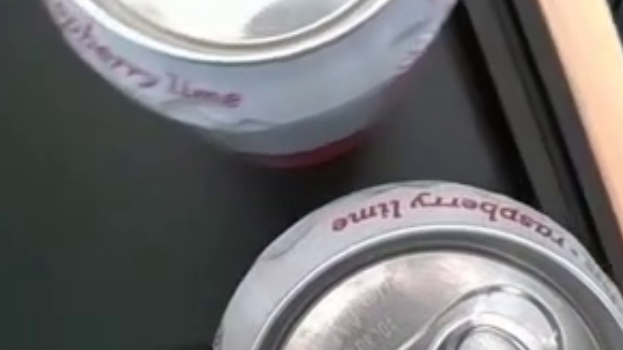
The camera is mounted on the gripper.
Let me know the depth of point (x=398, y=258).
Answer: Roughly 8.7cm from the viewpoint.
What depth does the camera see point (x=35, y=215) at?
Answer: Approximately 21.0cm.
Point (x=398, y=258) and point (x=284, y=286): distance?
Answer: It comes to 1.5cm.
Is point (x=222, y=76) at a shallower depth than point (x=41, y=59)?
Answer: yes
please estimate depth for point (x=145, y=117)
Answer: Somewhere near 21.0cm.
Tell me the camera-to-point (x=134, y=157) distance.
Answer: Depth: 21.0cm.
